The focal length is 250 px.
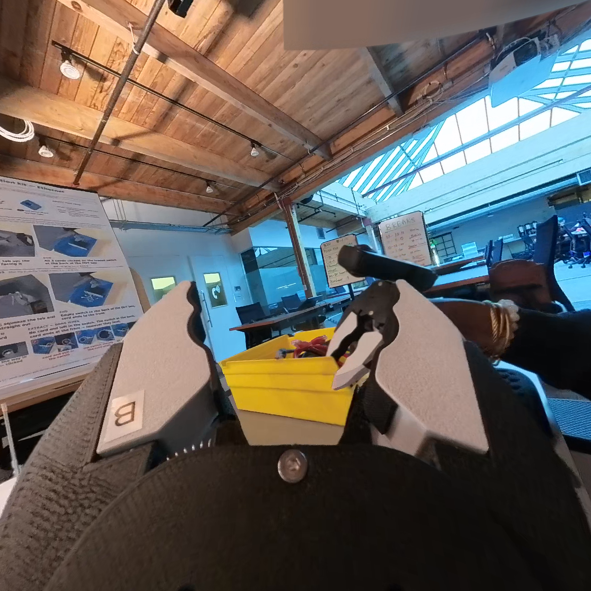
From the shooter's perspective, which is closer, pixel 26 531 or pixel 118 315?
pixel 26 531

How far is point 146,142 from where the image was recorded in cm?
310.4

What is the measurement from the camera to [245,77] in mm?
2792

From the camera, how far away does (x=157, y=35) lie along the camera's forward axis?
208.0cm

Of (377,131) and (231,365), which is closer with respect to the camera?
(231,365)

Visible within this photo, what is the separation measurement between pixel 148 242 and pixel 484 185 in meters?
6.723

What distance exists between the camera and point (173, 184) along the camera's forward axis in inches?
175.94

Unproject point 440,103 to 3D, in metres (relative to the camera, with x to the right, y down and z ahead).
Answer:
(1.991, -2.649, 3.416)

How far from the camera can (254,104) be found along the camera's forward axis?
116.83 inches

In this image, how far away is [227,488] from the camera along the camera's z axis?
4.6cm

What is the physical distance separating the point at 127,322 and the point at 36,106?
3.287 meters

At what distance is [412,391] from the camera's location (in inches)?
2.66

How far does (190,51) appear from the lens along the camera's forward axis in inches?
91.85

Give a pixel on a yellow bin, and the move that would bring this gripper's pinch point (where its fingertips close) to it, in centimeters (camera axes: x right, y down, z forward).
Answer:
(287,387), offset (-1.1, 15.6, 25.3)

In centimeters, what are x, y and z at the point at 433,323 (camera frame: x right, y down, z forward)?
(5.1, 1.0, 9.2)

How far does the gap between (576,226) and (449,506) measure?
20.222ft

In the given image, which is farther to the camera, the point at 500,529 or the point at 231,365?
the point at 231,365
